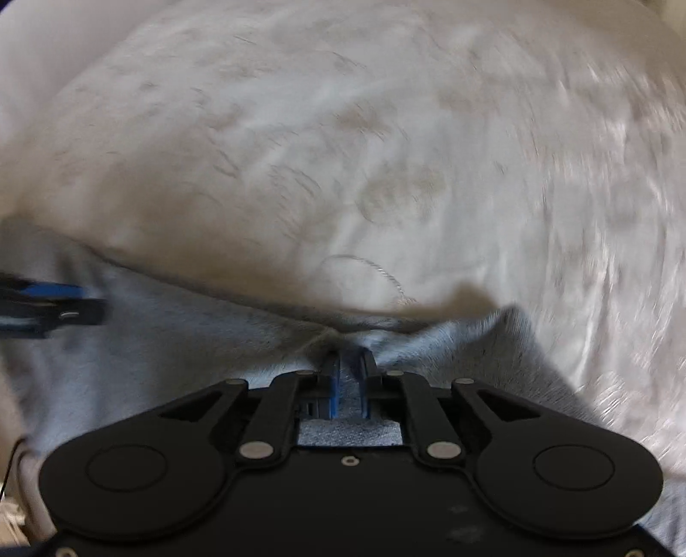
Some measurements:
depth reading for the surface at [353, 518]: 4.0 cm
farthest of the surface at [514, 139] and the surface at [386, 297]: the surface at [514, 139]
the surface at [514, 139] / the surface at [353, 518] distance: 25.7 cm
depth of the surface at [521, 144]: 20.6 cm
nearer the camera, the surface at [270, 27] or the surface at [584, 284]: the surface at [584, 284]
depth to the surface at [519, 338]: 14.4 cm
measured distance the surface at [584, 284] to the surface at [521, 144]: 11.8 cm
